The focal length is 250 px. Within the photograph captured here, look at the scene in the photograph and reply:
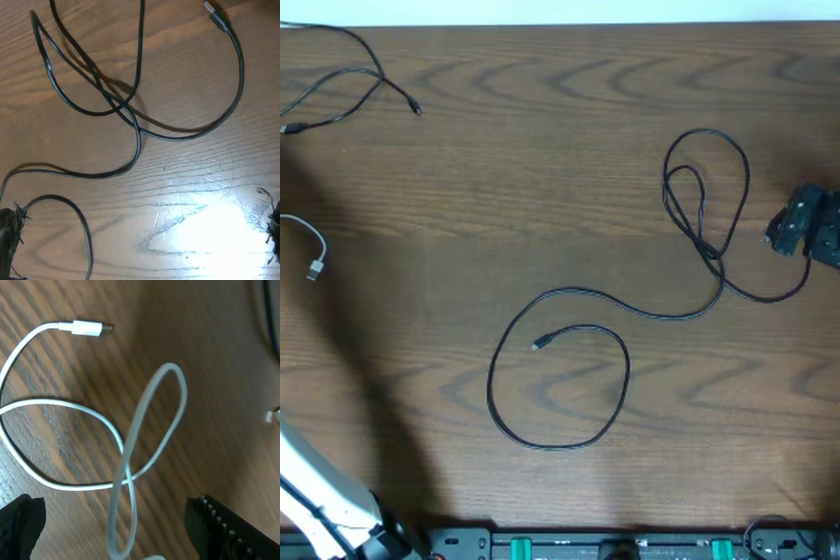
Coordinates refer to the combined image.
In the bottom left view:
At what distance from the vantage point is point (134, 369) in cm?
17.0

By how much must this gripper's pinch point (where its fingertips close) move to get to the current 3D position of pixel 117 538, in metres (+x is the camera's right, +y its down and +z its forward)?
(-0.007, 0.052, 0.087)

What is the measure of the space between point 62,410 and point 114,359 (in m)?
0.048

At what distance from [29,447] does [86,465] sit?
38 millimetres

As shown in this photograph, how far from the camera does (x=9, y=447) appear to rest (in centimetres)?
14.7

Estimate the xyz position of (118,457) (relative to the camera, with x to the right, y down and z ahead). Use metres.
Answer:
(-0.015, 0.026, 0.174)

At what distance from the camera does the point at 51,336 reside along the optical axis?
14.9cm

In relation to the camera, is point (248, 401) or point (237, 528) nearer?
point (237, 528)

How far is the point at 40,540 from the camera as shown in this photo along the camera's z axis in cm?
16.1

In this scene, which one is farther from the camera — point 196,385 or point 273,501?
point 273,501

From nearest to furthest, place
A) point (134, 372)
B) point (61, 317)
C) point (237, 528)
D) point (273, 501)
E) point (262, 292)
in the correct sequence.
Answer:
point (237, 528) → point (61, 317) → point (134, 372) → point (262, 292) → point (273, 501)

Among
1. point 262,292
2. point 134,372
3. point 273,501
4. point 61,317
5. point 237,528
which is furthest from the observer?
point 273,501

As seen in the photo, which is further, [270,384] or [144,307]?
[270,384]

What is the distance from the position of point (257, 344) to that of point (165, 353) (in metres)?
0.079

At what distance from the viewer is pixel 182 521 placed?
19.8cm

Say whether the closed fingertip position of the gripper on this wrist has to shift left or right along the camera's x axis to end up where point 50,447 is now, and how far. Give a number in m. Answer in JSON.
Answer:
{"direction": "left", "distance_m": 0.047}

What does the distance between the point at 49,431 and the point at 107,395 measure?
44mm

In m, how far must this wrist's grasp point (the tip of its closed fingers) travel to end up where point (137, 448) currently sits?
0.085

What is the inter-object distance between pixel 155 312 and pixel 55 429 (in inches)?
3.99

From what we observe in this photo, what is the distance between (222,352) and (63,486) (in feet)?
0.487

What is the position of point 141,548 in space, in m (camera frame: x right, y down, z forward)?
(0.001, 0.096, 0.189)

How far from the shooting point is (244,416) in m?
0.207

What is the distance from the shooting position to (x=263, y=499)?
22.5cm

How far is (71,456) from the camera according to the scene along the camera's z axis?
0.533ft

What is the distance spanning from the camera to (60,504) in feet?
0.536

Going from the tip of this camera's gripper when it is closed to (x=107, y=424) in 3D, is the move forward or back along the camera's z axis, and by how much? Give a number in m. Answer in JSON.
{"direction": "forward", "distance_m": 0.073}

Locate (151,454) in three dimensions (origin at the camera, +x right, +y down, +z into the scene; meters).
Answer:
(0.008, 0.025, 0.182)
